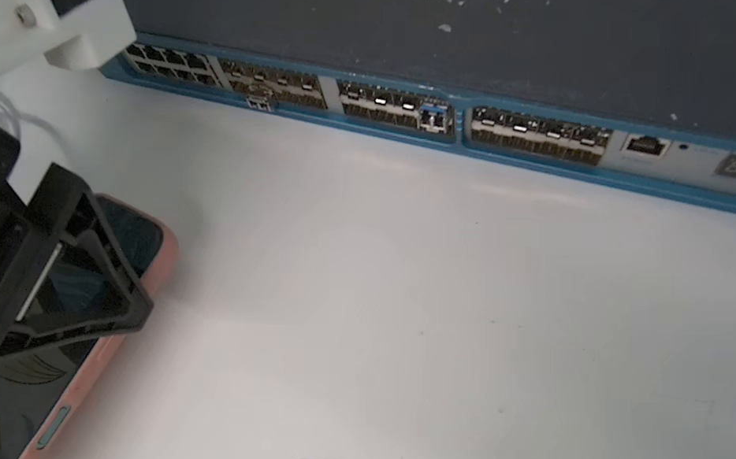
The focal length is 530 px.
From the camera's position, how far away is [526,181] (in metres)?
0.271

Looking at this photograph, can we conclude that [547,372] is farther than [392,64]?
No

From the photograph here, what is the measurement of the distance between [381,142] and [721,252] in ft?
0.527

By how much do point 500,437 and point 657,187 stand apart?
125mm

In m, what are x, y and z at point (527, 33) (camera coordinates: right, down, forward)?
(0.067, -0.076, 0.251)

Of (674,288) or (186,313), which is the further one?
(186,313)

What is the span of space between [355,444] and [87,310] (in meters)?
0.129

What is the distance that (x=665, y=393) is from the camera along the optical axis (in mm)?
224

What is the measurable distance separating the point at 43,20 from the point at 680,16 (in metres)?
0.249

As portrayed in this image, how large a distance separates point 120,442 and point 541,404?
0.201 metres

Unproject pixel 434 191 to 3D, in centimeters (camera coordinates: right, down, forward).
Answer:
(3.2, -1.6, 27.6)

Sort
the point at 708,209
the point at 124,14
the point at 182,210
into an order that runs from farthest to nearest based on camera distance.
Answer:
1. the point at 182,210
2. the point at 708,209
3. the point at 124,14

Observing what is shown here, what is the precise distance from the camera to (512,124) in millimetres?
256

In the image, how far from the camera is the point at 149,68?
0.321m

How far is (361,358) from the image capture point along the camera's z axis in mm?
246

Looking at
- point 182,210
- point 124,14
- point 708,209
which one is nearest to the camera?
point 124,14

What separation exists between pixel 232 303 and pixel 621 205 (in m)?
0.190

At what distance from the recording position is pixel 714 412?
0.218 meters

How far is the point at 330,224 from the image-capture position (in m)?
0.277

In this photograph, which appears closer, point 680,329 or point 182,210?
point 680,329

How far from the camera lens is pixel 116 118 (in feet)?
1.075

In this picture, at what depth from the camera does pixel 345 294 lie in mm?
260

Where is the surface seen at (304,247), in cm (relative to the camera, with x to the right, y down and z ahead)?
(-3.4, 1.0, 27.4)
